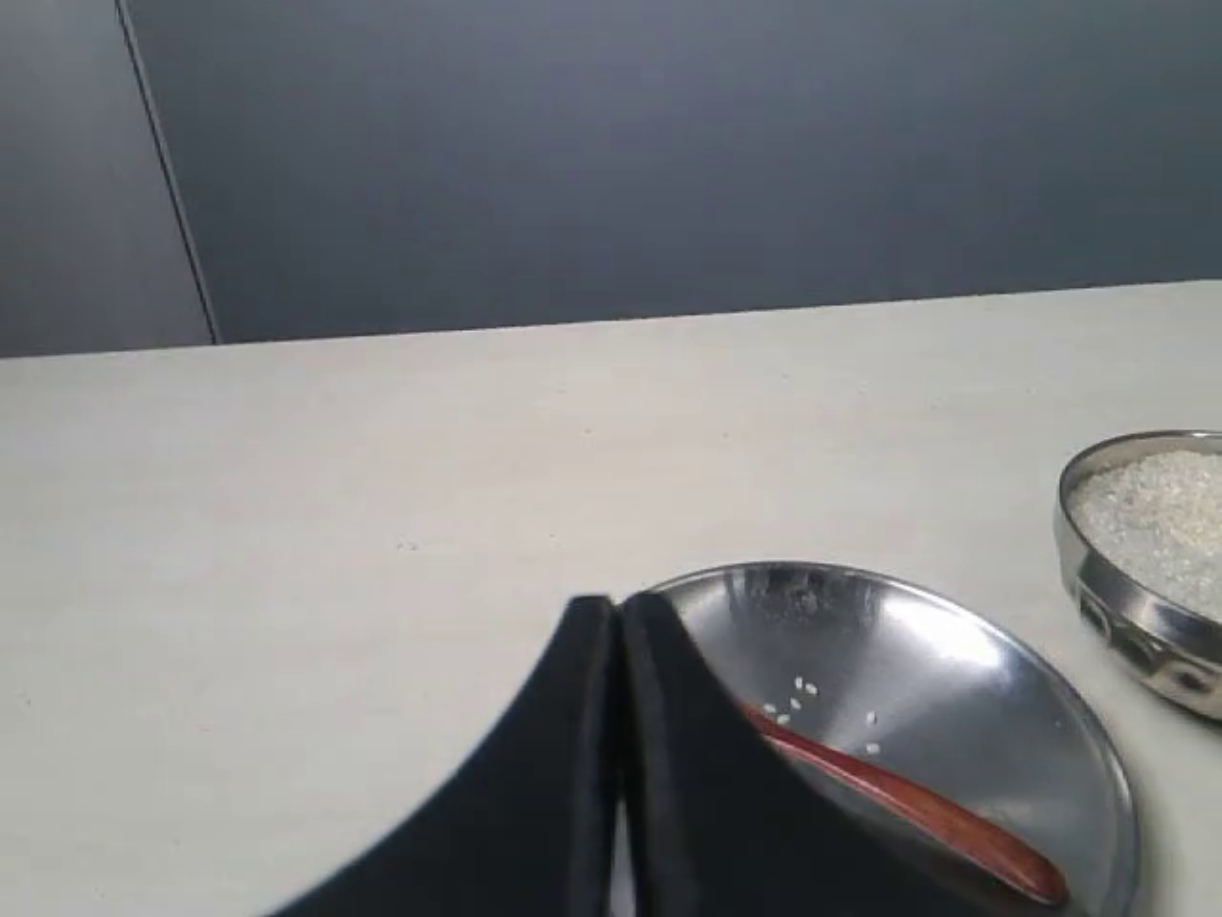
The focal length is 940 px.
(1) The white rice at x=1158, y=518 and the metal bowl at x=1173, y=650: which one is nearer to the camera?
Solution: The metal bowl
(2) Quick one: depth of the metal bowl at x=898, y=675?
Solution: About 36.2 cm
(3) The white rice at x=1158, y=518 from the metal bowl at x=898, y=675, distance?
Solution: About 12.2 cm
